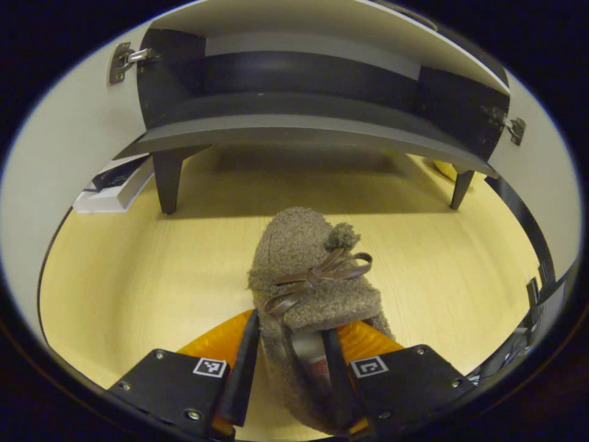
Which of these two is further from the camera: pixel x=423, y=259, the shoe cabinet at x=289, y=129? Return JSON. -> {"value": "pixel x=423, y=259"}
